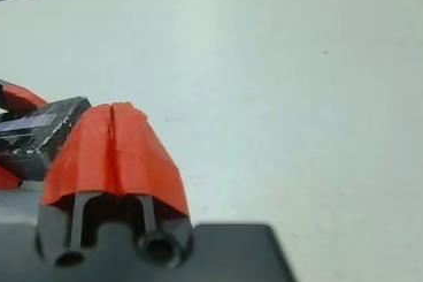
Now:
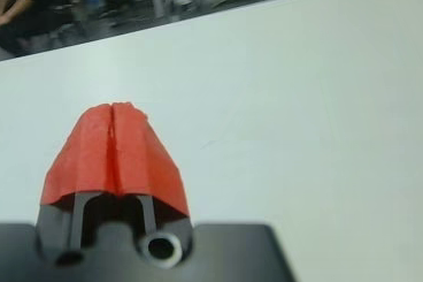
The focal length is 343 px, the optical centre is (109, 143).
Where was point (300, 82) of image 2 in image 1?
out of view
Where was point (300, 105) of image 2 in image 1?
out of view
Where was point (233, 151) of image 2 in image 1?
[346, 60]
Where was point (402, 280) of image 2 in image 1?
out of view
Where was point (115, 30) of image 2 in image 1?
out of view
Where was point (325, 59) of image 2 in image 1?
out of view
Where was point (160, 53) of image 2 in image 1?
out of view
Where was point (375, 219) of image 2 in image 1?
out of view
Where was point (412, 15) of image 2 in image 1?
out of view
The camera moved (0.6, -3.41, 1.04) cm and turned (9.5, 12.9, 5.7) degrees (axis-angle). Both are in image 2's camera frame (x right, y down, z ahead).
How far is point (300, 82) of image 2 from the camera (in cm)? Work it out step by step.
In image 1: out of view, so can't triangulate
Depth ≈ 32.5 cm
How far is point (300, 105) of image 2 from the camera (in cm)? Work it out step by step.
In image 1: out of view, so can't triangulate
Depth ≈ 29.1 cm
